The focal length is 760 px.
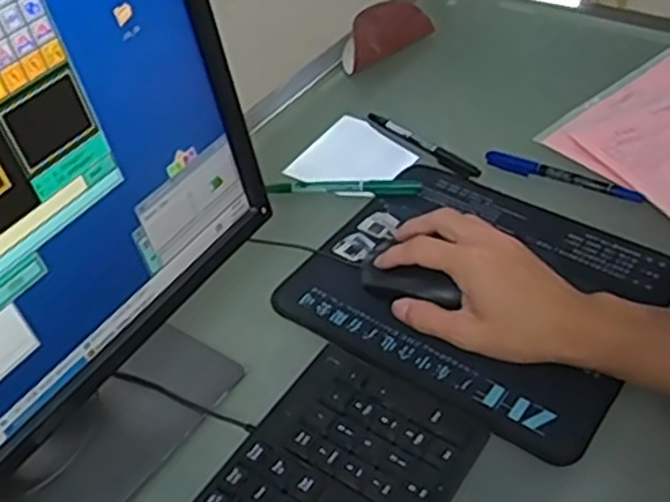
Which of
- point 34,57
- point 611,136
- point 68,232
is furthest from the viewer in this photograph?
point 611,136

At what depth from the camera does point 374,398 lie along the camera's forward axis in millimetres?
488

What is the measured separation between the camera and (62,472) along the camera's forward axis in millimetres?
496

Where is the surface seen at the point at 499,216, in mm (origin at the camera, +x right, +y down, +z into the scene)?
(139, -29, 638)

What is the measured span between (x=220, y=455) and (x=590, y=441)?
23.5 cm

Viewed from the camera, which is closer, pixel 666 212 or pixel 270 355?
pixel 270 355

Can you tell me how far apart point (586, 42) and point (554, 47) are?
4.0cm

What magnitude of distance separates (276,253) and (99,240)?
218 millimetres

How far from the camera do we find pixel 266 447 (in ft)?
1.54

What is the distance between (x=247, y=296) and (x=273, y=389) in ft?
0.32

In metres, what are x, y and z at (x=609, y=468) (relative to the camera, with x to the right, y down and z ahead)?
(0.169, 0.134, 0.459)

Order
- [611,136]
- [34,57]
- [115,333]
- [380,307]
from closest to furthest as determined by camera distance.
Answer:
[34,57] → [115,333] → [380,307] → [611,136]

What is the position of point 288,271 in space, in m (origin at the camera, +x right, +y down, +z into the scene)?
(-0.037, 0.017, 0.609)

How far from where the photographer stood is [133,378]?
1.750 feet

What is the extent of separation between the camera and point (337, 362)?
0.51 metres

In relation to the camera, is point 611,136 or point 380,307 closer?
point 380,307

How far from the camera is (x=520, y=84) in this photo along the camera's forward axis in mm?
939

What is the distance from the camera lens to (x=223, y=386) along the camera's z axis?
0.53m

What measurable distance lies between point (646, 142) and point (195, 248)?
428 millimetres

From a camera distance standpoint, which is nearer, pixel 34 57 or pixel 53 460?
pixel 34 57

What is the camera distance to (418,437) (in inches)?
18.28

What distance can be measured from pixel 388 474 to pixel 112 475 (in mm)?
179

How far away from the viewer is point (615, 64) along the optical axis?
2.778 ft
